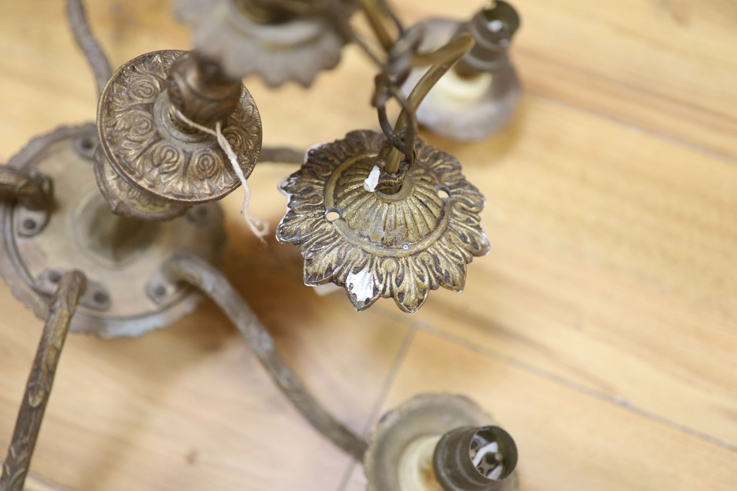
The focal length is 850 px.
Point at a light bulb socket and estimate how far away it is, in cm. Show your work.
Position in the image: (472, 464)
Edge pixels: (432, 463), (516, 455)
Size in pixels = sqrt((516 - 432)^2 + (463 - 455)^2) = 84 px
True size: about 4.6 cm
Distance = focal length * true size / size in pixels = 850 * 4.6 / 84 = 46.5 cm
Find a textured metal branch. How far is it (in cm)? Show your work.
Position in the image: (263, 347)
Edge pixels: (183, 257), (360, 459)
Size in pixels = sqrt((360 - 183)^2 + (459 - 257)^2) = 269 px
True size: about 16.3 cm
Distance = focal length * true size / size in pixels = 850 * 16.3 / 269 = 51.5 cm
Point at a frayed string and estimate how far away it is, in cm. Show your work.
Position in the image: (233, 159)
Edge pixels: (177, 109), (265, 242)
Size in pixels = sqrt((265 - 177)^2 + (242 - 109)^2) = 159 px
True size: about 7.8 cm
Distance = focal length * true size / size in pixels = 850 * 7.8 / 159 = 41.7 cm
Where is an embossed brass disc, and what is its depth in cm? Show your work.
Position in the image: (382, 223)
Edge pixels: (280, 189), (487, 247)
Size in pixels = sqrt((487 - 280)^2 + (247 - 189)^2) = 215 px
True size: about 10.3 cm
Distance = focal length * true size / size in pixels = 850 * 10.3 / 215 = 40.7 cm
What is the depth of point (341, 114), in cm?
64.9
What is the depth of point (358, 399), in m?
0.584
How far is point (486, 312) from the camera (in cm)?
61.1
